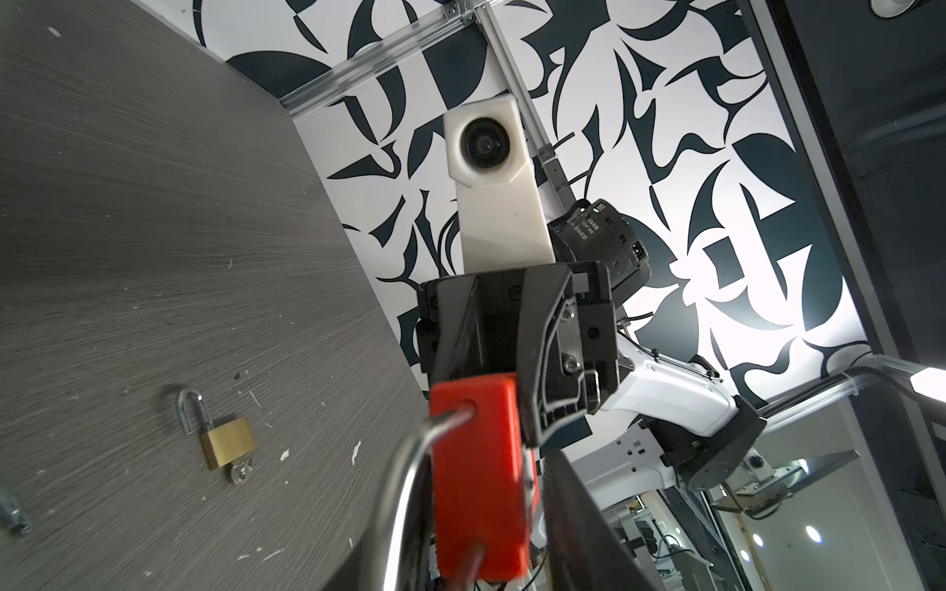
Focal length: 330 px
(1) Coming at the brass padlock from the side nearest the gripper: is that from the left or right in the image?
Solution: Right
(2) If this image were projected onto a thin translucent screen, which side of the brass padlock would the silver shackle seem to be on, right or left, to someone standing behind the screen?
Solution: Left
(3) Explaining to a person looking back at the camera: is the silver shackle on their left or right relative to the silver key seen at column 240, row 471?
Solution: Left
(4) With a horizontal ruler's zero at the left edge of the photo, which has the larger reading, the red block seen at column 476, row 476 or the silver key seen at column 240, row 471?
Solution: The red block
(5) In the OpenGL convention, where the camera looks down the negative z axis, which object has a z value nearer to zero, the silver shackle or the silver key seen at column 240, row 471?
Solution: The silver shackle
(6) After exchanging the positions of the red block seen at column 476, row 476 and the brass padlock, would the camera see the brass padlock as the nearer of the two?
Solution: Yes
